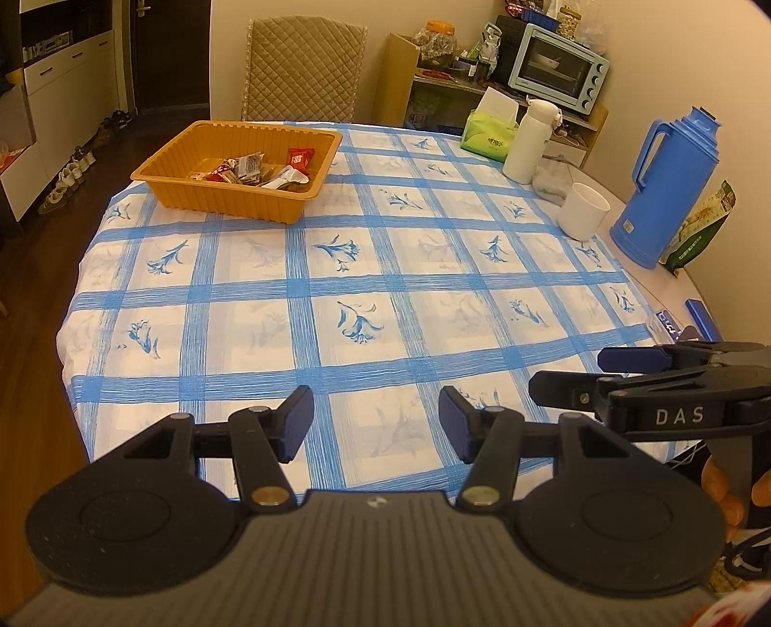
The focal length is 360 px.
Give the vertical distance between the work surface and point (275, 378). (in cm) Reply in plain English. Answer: Measured up from the work surface, point (275, 378) is at 0.0cm.
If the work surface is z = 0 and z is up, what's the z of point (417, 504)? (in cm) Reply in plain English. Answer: Measured up from the work surface, point (417, 504) is at 23.1cm.
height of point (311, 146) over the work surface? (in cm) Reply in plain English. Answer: Relative to the work surface, the height of point (311, 146) is 4.2cm.
